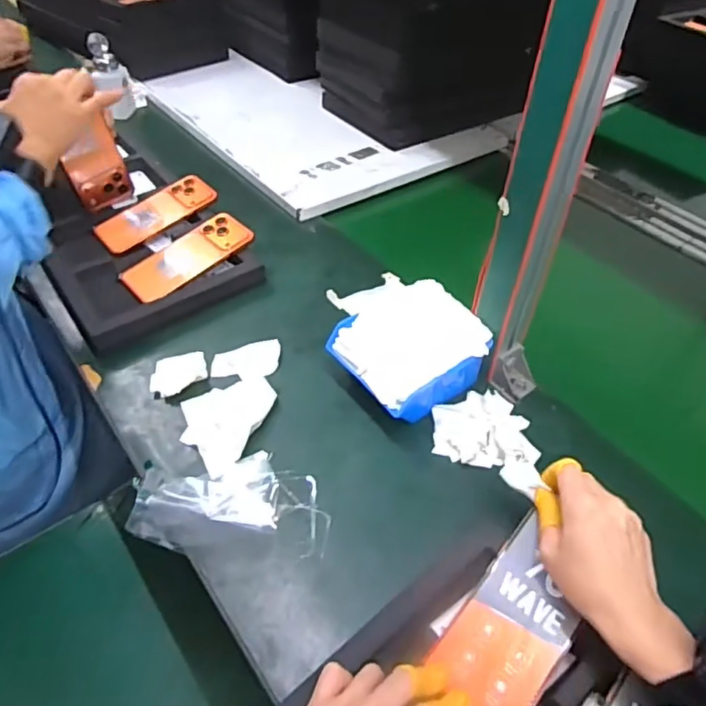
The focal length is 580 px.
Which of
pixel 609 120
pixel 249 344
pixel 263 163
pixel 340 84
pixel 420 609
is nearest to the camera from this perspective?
pixel 420 609

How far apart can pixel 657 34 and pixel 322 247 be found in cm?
91.9

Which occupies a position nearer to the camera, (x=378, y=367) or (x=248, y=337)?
(x=378, y=367)

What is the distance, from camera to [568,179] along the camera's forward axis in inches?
19.01

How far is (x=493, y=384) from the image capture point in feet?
2.071

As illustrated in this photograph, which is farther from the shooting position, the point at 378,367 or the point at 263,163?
the point at 263,163

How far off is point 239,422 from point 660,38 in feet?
3.892

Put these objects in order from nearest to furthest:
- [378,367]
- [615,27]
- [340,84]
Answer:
1. [615,27]
2. [378,367]
3. [340,84]

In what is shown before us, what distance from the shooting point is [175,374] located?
2.101 feet

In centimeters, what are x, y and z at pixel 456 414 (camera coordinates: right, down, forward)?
(10.9, 6.2, 60.2)

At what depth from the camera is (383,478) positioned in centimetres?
56.9

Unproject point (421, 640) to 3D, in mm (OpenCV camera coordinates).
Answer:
(52, 214, 446)

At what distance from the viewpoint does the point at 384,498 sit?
553mm

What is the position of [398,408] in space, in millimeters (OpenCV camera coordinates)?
(46, 52, 568)

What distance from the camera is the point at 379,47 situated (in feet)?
2.963

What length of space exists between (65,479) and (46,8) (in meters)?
1.004

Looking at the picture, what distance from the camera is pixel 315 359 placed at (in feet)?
2.175

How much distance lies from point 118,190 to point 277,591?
0.624m

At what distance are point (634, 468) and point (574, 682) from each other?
21.0 cm

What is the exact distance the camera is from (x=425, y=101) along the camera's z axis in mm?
937

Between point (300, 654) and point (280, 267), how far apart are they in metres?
0.472

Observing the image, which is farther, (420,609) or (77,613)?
(77,613)

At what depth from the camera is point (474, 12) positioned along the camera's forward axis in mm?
852
